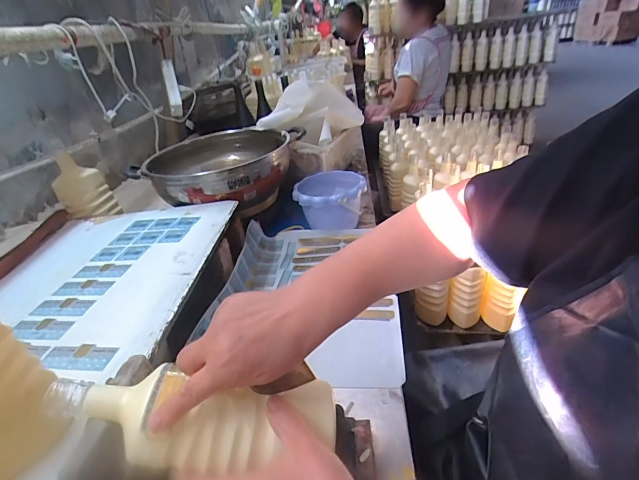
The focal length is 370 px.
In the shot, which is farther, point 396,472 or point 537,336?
point 396,472

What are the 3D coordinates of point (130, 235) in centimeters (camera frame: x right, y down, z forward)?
(-35.5, -0.9, 69.9)

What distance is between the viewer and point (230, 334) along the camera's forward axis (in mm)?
302

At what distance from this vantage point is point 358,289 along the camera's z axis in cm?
33.5

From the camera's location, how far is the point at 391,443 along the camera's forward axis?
1.392ft

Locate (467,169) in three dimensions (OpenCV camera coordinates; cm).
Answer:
(49.0, -23.3, 123.1)

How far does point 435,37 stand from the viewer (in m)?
1.985

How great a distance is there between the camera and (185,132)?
2043 mm

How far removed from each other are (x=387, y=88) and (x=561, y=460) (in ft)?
8.383

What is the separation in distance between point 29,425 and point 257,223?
0.568 meters

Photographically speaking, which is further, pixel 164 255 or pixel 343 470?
pixel 164 255

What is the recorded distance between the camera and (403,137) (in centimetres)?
179.2

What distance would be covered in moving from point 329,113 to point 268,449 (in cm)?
87.9

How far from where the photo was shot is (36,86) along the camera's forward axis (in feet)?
3.380

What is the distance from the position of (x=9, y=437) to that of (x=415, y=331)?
0.773m

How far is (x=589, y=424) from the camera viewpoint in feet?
0.704

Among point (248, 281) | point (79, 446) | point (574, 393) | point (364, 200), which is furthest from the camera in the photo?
point (364, 200)

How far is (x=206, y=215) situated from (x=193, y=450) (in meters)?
0.477

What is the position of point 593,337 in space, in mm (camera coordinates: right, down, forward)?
(167, 59, 227)

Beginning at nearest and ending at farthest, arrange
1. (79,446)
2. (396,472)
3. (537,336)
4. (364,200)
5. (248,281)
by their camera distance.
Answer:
(537,336)
(79,446)
(396,472)
(248,281)
(364,200)

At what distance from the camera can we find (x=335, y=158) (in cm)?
107.2

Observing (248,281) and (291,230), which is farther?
(291,230)

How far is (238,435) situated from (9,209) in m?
1.011
